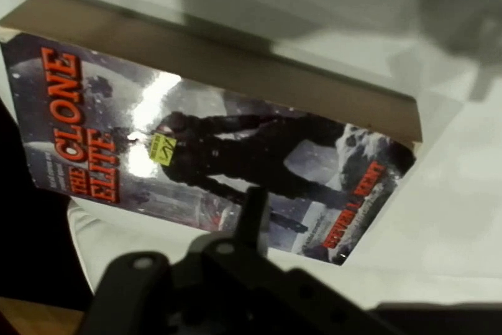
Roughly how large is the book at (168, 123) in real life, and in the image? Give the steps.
True size ≈ 16.9 cm
Edges: (8, 76), (393, 190)
Size in the image = √((393 − 8)² + (190 − 76)²) = 402 px
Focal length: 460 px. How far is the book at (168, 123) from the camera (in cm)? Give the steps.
Distance from the camera = focal length × true size / size in the image = 460 × 16.9 / 402 = 19.3 cm
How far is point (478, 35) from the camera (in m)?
0.194
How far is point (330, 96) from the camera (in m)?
0.198
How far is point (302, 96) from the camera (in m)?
0.191
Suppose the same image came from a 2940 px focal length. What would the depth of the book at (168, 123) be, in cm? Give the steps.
Distance from the camera = focal length × true size / size in the image = 2940 × 16.9 / 402 = 123.6 cm
